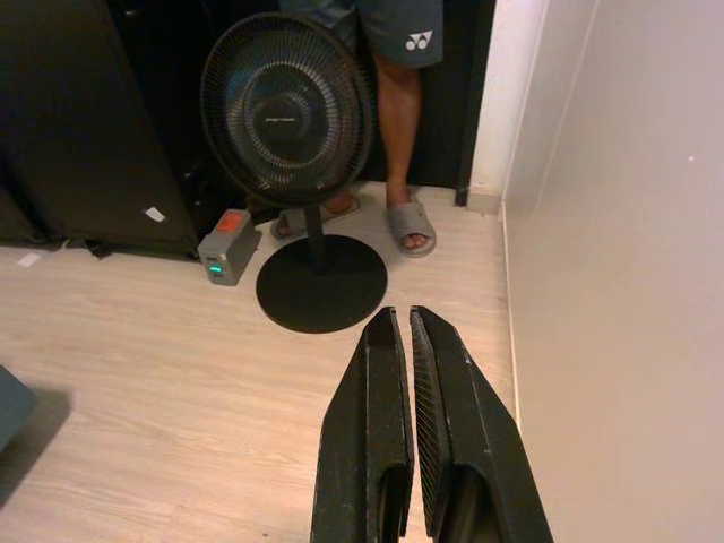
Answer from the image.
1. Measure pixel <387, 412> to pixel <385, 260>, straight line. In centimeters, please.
Roughly 115.0 centimetres
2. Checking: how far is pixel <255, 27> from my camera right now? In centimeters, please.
Roughly 77.6 centimetres
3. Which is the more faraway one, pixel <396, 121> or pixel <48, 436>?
Pixel <396, 121>
